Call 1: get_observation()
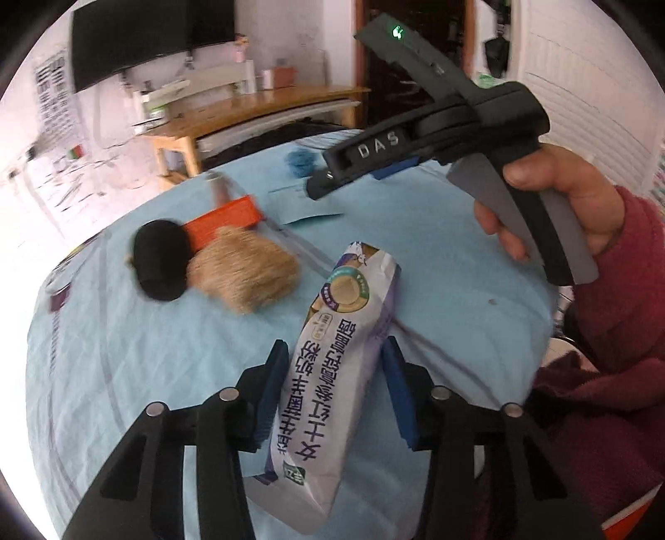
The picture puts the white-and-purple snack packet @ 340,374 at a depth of 0.099 m.
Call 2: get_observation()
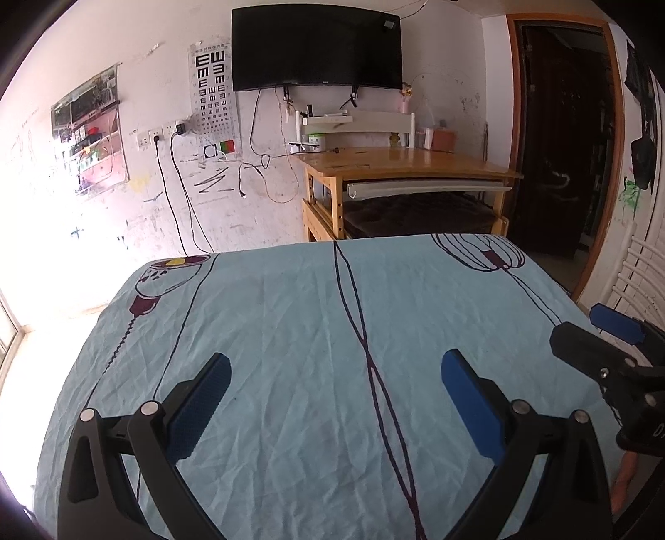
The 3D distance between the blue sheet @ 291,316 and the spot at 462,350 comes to 0.149 m.
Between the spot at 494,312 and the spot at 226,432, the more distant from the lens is the spot at 494,312.
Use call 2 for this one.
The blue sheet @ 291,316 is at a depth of 0.224 m.
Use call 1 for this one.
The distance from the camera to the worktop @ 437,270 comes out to 0.165 m.
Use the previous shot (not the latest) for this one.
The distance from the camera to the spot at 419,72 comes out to 0.097 m.
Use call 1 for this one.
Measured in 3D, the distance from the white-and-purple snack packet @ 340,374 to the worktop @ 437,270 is 0.105 m.
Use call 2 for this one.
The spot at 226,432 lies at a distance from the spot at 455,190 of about 1.160 m.
